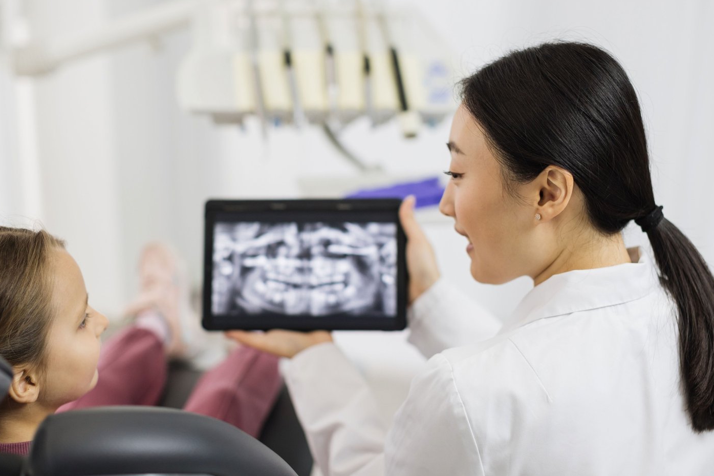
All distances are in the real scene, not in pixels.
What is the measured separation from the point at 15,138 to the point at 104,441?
2068 millimetres

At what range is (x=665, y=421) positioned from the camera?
2.49 feet

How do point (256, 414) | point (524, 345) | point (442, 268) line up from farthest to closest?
point (442, 268)
point (256, 414)
point (524, 345)

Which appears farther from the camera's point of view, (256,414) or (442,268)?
(442,268)

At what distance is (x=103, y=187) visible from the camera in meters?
2.59

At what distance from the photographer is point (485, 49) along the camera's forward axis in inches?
81.5

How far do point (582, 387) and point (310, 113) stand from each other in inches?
30.4

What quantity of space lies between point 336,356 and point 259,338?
15 centimetres

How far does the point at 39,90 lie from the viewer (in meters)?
2.53

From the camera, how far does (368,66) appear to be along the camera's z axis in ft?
4.15

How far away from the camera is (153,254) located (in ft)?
6.83

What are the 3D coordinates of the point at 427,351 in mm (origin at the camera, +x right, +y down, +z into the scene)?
(129, 206, 1178)

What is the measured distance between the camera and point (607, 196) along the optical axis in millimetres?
776

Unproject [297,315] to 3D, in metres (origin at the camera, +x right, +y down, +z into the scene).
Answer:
(-0.10, 0.13, 1.12)

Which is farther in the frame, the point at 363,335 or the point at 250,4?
the point at 363,335

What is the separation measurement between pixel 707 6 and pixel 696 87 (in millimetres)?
218

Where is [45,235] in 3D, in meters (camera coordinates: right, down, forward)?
(-0.40, 0.00, 0.82)

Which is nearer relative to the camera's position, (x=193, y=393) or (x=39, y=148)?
(x=193, y=393)

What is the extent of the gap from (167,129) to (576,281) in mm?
2113

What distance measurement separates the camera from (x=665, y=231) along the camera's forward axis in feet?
2.72

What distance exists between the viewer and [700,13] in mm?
1812

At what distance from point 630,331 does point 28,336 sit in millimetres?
698

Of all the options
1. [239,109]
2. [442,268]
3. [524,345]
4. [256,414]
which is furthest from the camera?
[442,268]
